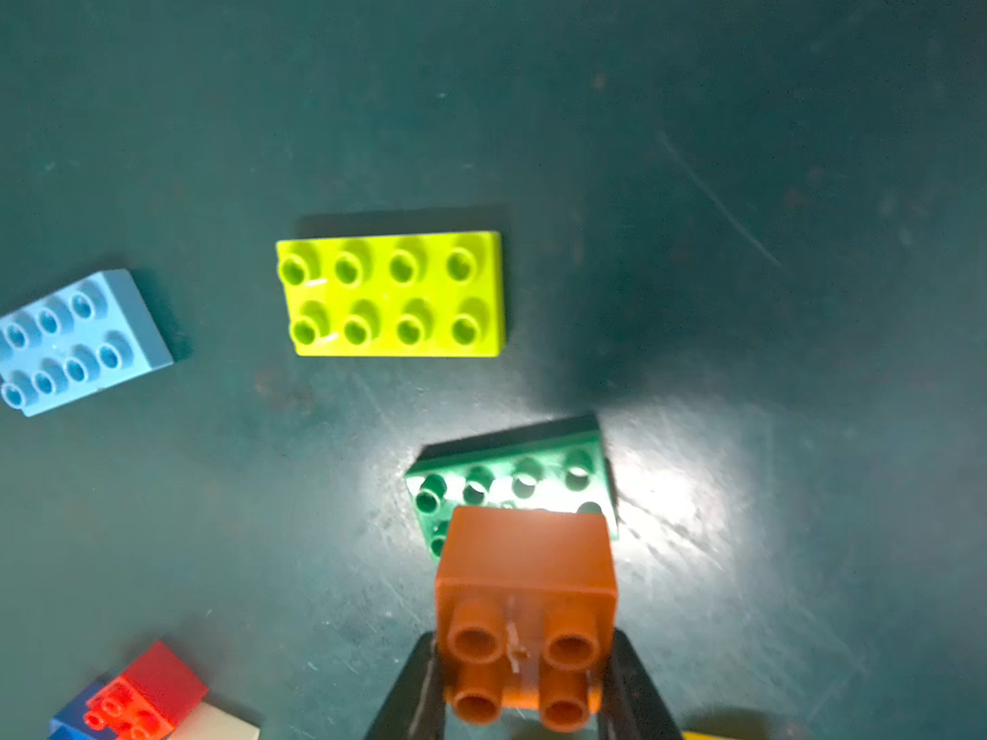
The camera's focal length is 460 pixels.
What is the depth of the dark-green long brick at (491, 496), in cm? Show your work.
Physical size ≈ 6.3 cm
Edge pixels: (416, 511), (610, 475)
Size in pixels = √((610 - 416)² + (511 - 475)²) = 197 px
Distance from the camera = focal length · physical size / size in pixels = 460 · 6.3 / 197 = 14.7 cm
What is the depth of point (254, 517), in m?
0.180
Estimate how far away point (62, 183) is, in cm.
15.3
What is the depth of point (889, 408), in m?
0.125
